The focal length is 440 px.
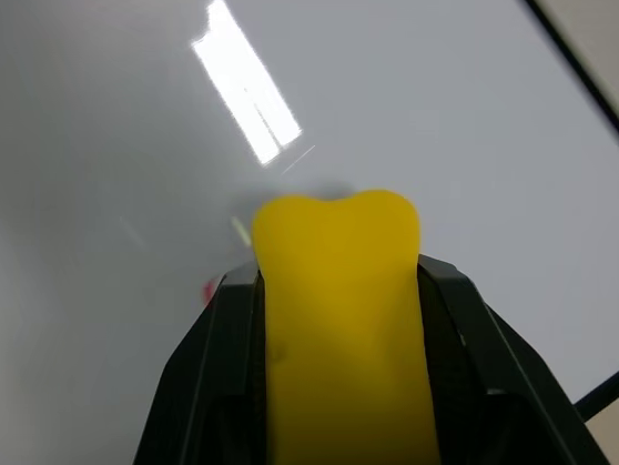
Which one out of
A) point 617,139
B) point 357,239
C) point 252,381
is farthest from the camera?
point 617,139

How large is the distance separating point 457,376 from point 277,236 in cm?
4.1

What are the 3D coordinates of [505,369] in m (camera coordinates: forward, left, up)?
(0.064, -0.028, -0.020)

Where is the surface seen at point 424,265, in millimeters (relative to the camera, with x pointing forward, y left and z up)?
(86, -22, -6)

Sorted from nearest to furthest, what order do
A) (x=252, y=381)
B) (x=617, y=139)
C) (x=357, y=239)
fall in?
(x=252, y=381), (x=357, y=239), (x=617, y=139)

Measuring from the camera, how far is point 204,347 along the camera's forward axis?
6.5 cm

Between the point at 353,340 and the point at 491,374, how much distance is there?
0.024 metres

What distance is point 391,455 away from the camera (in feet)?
0.232

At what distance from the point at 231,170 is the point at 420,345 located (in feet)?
0.223

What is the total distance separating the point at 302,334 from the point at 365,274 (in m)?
0.017

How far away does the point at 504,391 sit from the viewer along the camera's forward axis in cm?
6.2

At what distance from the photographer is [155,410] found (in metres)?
0.060

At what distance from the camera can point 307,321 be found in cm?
7.9

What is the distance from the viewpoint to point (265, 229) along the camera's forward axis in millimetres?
88

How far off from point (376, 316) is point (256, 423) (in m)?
0.030

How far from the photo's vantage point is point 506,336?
6.9 centimetres

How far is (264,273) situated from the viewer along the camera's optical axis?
0.083 meters

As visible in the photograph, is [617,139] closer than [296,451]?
No

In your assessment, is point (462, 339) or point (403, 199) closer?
point (462, 339)

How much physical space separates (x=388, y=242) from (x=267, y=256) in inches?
0.95

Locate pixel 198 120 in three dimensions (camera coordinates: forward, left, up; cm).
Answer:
(11.8, 3.0, 3.1)

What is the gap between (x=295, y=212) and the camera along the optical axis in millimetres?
90

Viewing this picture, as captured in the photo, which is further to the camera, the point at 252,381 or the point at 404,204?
the point at 404,204
